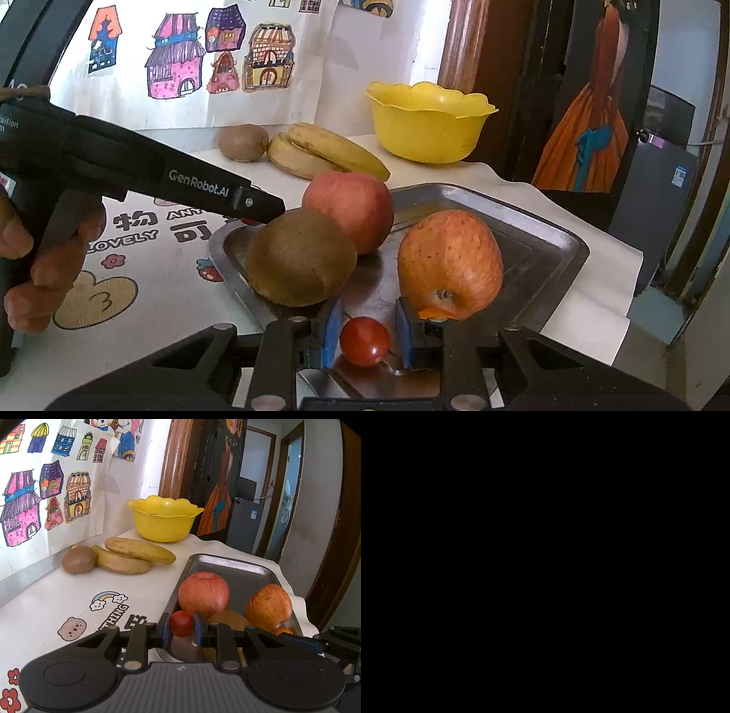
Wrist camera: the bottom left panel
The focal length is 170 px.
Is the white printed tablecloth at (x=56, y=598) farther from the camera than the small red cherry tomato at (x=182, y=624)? Yes
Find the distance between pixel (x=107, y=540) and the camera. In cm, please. About 29.0 centimetres
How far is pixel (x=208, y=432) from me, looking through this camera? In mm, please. About 584 millimetres
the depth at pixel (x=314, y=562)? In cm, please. About 88.2 centimetres
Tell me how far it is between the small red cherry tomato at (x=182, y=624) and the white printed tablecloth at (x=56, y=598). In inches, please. About 7.5 inches
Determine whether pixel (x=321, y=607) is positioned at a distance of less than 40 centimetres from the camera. No
